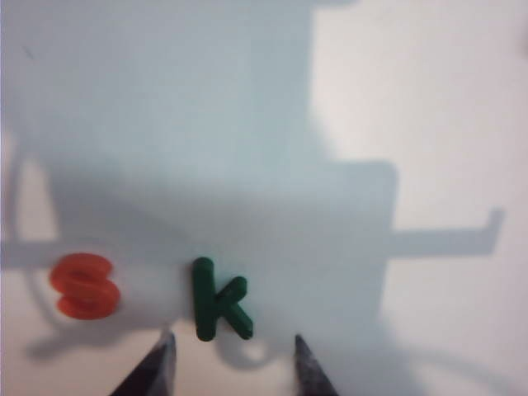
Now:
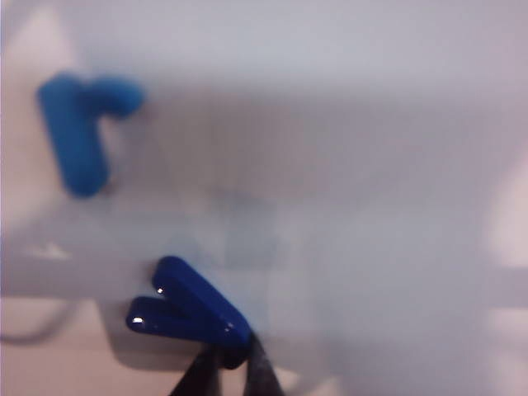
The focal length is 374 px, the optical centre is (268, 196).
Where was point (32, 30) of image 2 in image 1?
out of view
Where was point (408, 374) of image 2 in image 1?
out of view
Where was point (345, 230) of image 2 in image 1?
out of view
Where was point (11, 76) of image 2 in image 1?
out of view
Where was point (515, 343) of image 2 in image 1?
out of view
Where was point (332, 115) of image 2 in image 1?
out of view
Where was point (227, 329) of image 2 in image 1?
moved
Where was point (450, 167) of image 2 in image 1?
out of view
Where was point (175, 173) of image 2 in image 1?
out of view
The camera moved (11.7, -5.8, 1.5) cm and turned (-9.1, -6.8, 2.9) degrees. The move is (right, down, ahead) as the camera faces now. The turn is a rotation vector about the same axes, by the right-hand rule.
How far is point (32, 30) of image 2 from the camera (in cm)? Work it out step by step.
Match in image 1: out of view, so can't triangulate
Depth by eye ≈ 6.1 cm
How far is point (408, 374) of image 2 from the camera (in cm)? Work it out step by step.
Match in image 1: out of view, so can't triangulate
Depth by eye ≈ 10.6 cm
